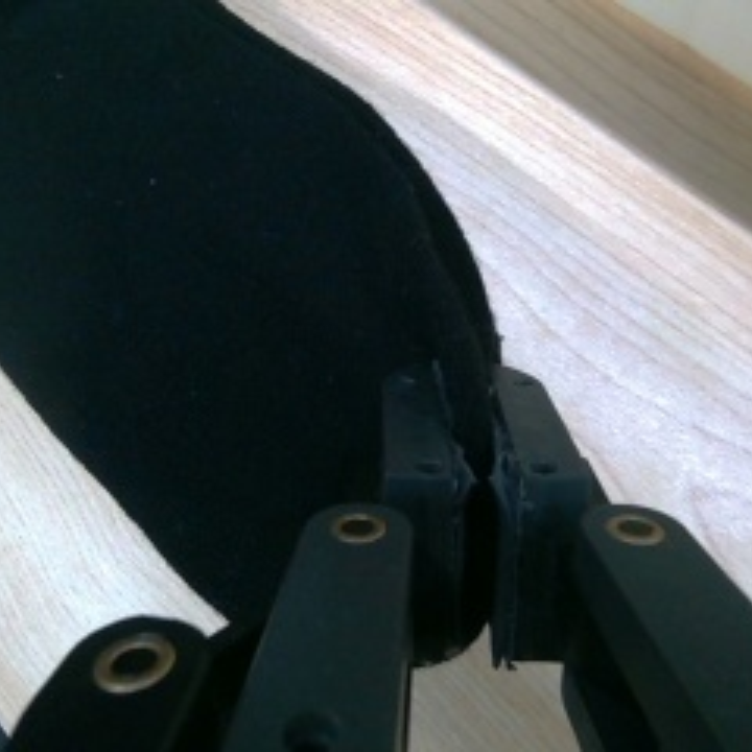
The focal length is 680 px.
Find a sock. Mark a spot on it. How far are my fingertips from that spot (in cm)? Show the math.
Where the fingertips would meet: at (453, 415), depth ≈ 11.2 cm
Sock: at (167, 217), depth ≈ 14.5 cm
Forward = object depth - fingertip depth = 14.5 - 11.2 = 3.3 cm
Right of the fingertips ≈ -5.8 cm
Down from the fingertips ≈ -4.0 cm
Total distance = √(forward² + right² + down²) = √(3.3² + (-5.8)² + (-4.0)²) = 7.8 cm
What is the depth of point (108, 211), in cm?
15.1
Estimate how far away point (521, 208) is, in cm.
14.4
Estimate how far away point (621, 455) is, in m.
0.13
